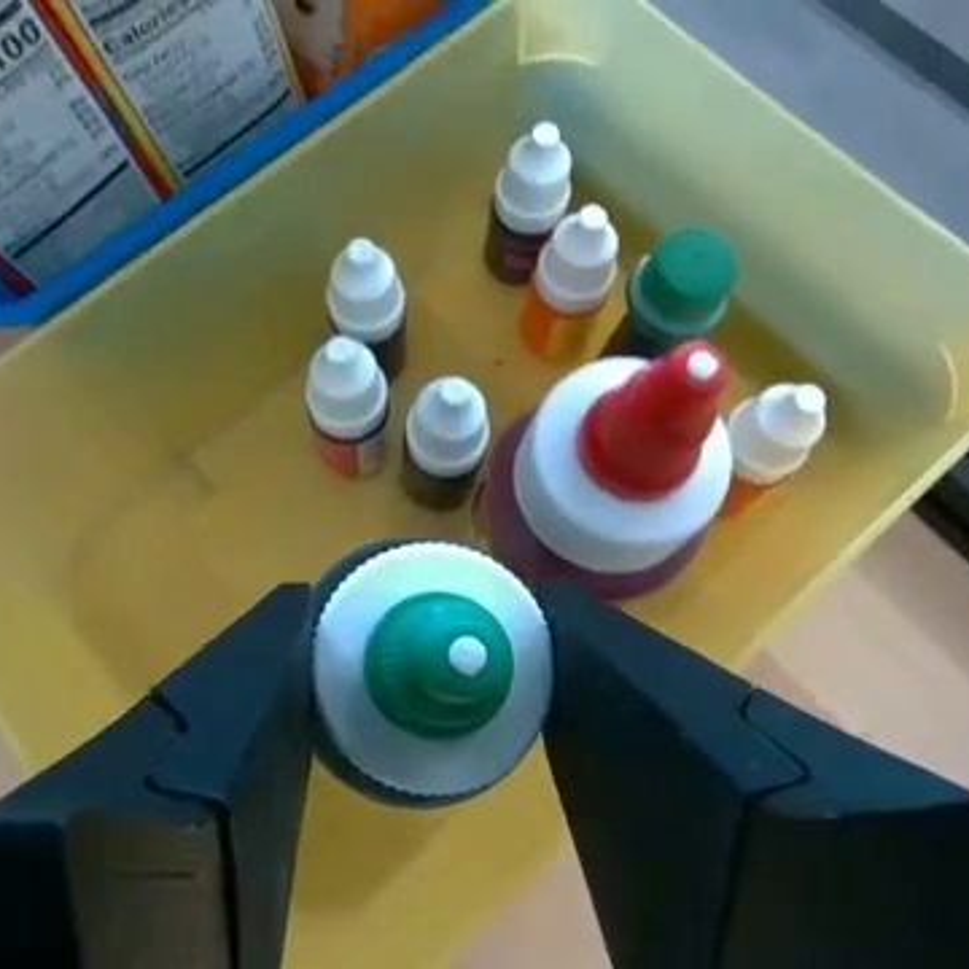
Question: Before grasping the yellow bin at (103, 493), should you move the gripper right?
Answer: No.

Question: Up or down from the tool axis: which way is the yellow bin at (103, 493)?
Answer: down

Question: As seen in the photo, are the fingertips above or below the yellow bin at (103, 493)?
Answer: Below.

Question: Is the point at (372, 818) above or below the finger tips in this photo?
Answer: Below.

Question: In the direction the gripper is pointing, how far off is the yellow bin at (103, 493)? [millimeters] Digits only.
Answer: 102

